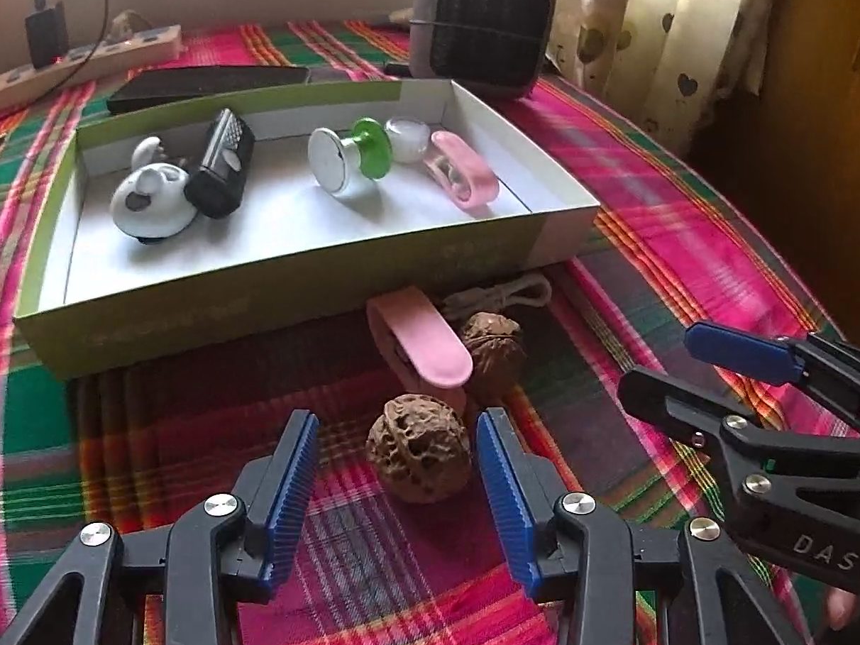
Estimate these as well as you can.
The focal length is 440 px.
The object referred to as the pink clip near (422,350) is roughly 4.7 centimeters long.
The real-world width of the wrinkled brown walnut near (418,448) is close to 2.7 centimeters.
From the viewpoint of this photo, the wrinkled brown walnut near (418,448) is 11.2 centimeters away.
